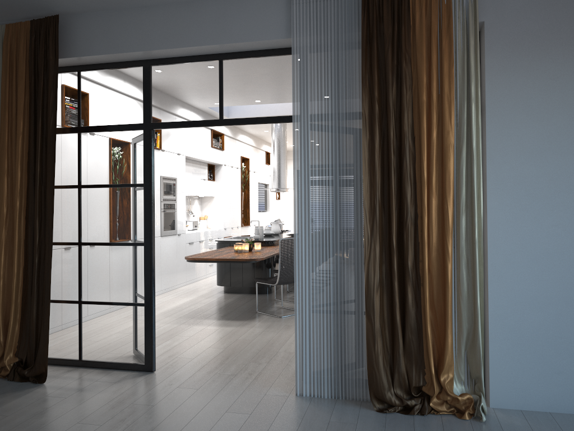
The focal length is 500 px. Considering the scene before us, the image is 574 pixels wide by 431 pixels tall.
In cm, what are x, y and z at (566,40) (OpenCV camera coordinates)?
(190, -110, 337)

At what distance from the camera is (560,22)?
3383mm

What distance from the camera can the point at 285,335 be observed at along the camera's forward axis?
5488mm

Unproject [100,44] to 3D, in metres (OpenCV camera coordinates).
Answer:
(-1.57, -1.33, 4.18)

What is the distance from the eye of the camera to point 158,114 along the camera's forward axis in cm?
430

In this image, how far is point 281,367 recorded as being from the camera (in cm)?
438

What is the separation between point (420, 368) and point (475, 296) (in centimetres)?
63

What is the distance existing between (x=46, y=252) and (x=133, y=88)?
1562 mm

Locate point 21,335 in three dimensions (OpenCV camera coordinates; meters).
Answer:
(-2.25, 1.13, 4.20)

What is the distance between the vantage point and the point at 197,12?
3.99 m

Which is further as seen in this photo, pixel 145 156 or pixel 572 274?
pixel 145 156

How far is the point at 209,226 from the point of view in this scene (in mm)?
11205

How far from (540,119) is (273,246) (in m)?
5.07

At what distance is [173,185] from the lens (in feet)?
28.5

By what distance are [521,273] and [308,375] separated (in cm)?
168

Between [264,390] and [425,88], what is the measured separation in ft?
8.32

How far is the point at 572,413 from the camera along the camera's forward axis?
334 cm

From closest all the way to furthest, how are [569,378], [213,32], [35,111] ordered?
[569,378] → [213,32] → [35,111]

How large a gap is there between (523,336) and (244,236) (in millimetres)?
6216

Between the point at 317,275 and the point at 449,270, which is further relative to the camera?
the point at 317,275

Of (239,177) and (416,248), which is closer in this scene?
(416,248)

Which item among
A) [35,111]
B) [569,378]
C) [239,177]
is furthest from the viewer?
[239,177]

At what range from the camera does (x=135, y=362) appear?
14.2 ft
